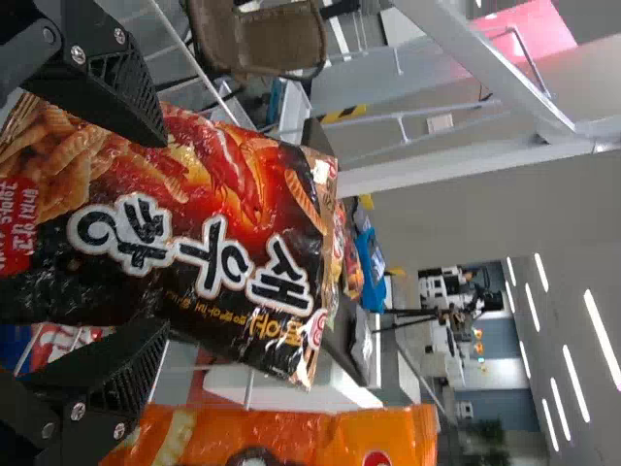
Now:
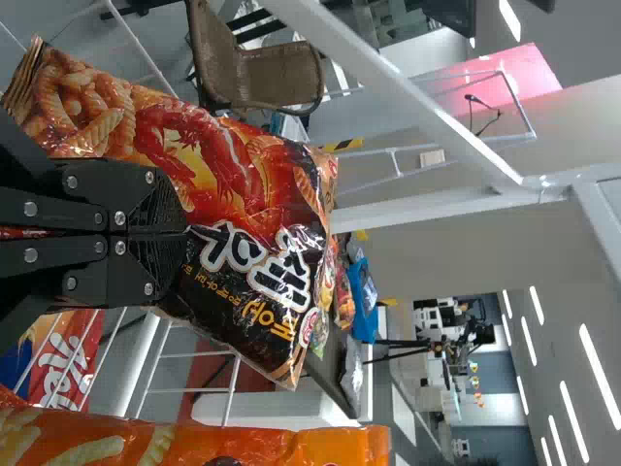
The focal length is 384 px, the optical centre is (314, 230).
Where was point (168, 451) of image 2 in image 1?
[189, 441]
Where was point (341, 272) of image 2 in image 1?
[349, 242]
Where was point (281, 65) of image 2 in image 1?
[281, 28]
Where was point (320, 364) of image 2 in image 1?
[332, 336]
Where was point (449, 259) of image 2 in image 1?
[457, 227]
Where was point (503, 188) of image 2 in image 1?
[552, 137]
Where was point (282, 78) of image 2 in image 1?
[283, 41]
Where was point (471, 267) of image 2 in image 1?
[479, 234]
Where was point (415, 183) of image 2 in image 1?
[423, 144]
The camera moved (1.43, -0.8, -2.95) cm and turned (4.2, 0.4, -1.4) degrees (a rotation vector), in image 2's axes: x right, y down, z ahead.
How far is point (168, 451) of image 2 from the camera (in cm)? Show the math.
In image 1: (189, 441)
Lens distortion: small
Without the rotation = (189, 441) rotated by (-4.2, -0.4, 1.4) degrees = (175, 476)
Parallax in y = 476 - 451 = 25 px
Pixels from centre = 476 - 230 = 246 px
Depth = (focal length * move down - pixels from centre * move ahead) / parallax = (384 * (-0.8) - 246 * (-2.95)) / 25 = (-307.2 - (-725.7)) / 25 = 418.5 / 25 = 16.7 cm
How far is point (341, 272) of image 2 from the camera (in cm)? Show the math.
In image 1: (349, 242)
Lens distortion: small
Without the rotation = (349, 242) rotated by (-4.2, -0.4, 1.4) degrees = (346, 271)
Parallax in x = 346 - 341 = 5 px, too small to triangulate
Depth ~ 138.7 cm
